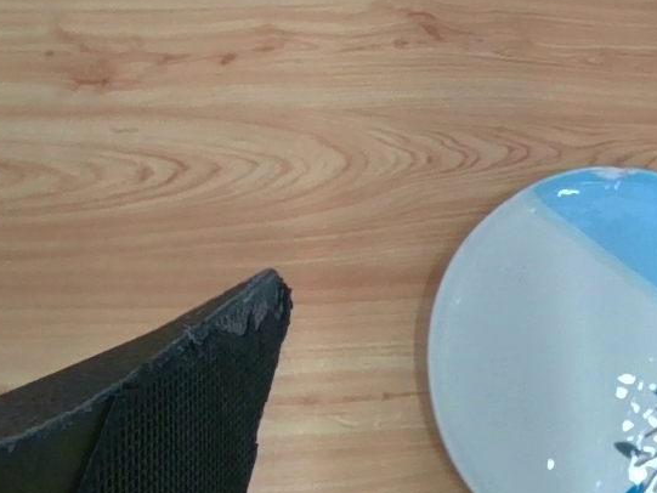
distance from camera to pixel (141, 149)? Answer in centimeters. Around 44.5 centimeters.
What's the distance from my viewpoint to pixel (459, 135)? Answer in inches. 17.3 inches from the camera.
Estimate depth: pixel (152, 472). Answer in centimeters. I'd estimate 10.6 centimeters.
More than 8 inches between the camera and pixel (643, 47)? Yes.
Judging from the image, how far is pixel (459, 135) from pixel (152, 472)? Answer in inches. Roughly 14.1 inches in a straight line.
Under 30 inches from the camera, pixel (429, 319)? Yes.
